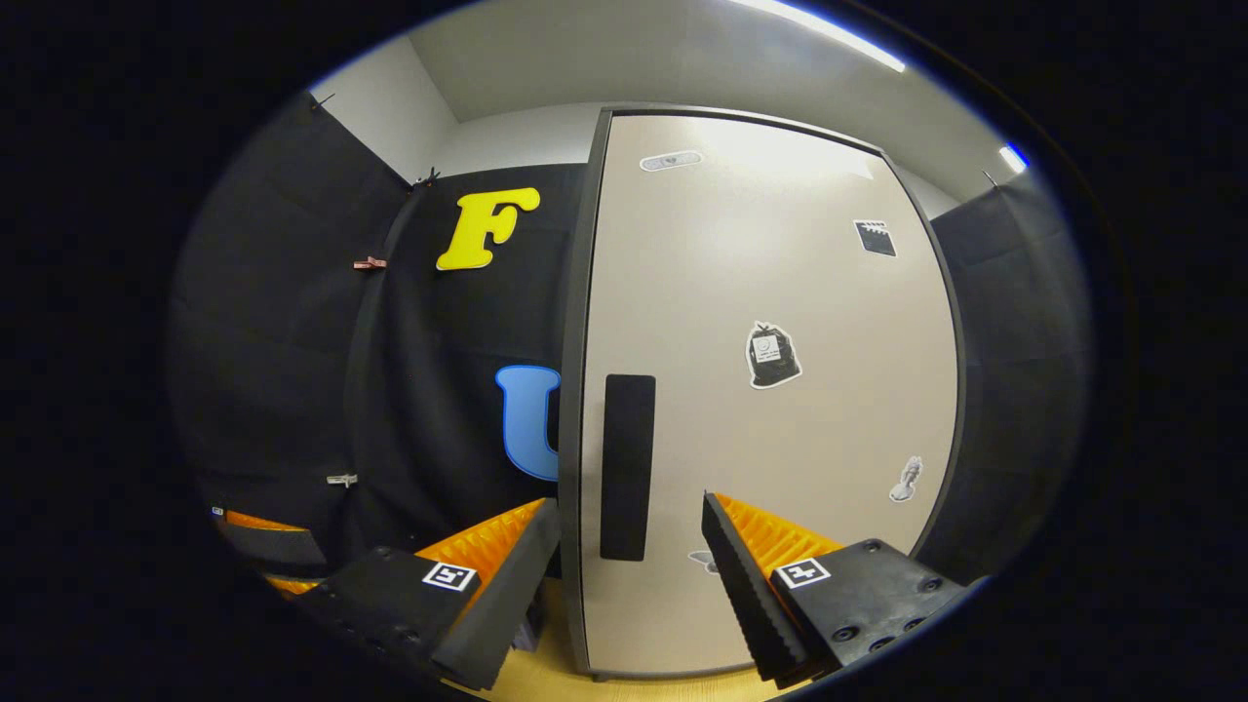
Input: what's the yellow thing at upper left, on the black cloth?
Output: a letter F
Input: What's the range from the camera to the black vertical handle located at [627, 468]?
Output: 199 millimetres
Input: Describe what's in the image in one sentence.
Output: A two-fingered gripper with orange and black fingers points at a pale door with a dark handle and a few stickers, with black curtains around it and big yellow and blue letters to the left.
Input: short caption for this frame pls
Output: Gripper facing a stickered cabinet door
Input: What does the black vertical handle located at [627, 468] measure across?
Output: 35 millimetres
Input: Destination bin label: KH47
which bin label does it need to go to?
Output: KH47
